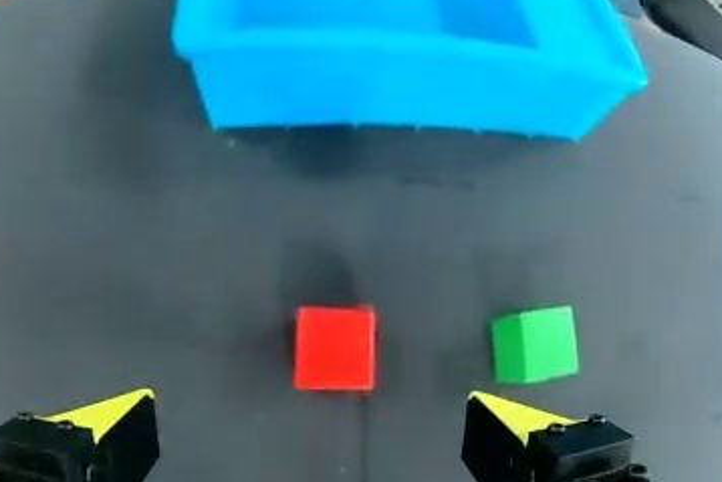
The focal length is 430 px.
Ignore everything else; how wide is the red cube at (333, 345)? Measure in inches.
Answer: 1.2 inches
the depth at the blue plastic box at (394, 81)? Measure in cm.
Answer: 17.8 centimeters
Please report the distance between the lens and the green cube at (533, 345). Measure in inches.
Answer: 6.3 inches
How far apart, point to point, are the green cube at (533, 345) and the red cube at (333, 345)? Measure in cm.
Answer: 8.6 centimeters
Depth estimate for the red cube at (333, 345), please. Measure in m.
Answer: 0.157 meters
